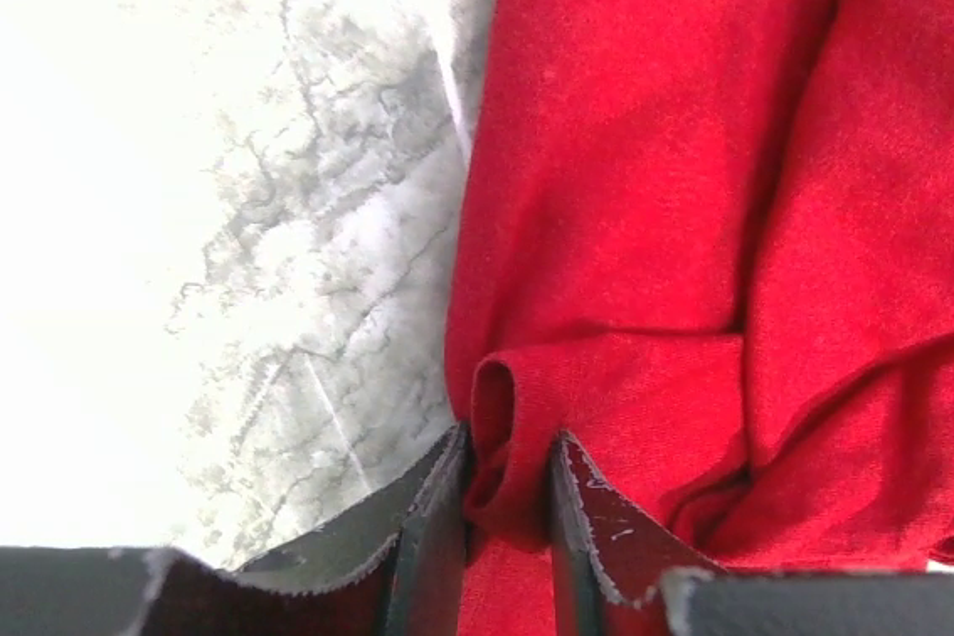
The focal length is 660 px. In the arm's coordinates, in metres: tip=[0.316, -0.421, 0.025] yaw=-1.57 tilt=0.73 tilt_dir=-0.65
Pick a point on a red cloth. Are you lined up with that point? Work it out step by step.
Red cloth: pixel (768, 234)
Going straight down, the gripper lands at: (509, 442)
Offset right in the picture ~ 0.063 m
Offset up in the picture ~ 0.045 m
Picture right, in the arm's axes = (cos(yaw), sin(yaw)) = (cos(-1.57), sin(-1.57)) = (0.001, -1.000)
Picture up, in the arm's axes = (-sin(yaw), cos(yaw)) = (1.000, 0.001)
Move = offset right * picture right + offset up * picture up = 0.063 * (0.001, -1.000) + 0.045 * (1.000, 0.001) = (0.045, -0.063) m
Target = tip + move = (0.316, -0.421) + (0.045, -0.063) = (0.361, -0.484) m
Length of the move = sqrt(0.045**2 + (-0.063)**2) = 0.077 m
Lined up (within 0.02 m)? 0.077 >= 0.02, so no
